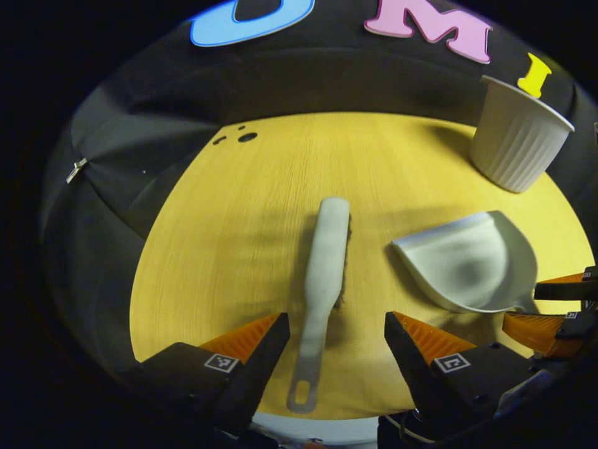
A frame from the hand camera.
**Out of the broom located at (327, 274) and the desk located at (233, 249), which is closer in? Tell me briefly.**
The broom is closer.

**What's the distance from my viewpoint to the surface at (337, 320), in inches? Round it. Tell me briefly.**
About 8 inches.

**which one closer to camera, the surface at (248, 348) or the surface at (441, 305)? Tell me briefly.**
The surface at (248, 348).

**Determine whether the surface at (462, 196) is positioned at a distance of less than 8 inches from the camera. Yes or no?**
No

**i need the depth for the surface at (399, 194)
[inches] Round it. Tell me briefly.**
The surface at (399, 194) sits about 11 inches away.

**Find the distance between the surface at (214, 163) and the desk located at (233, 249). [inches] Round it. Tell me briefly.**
I'd say 11 inches.

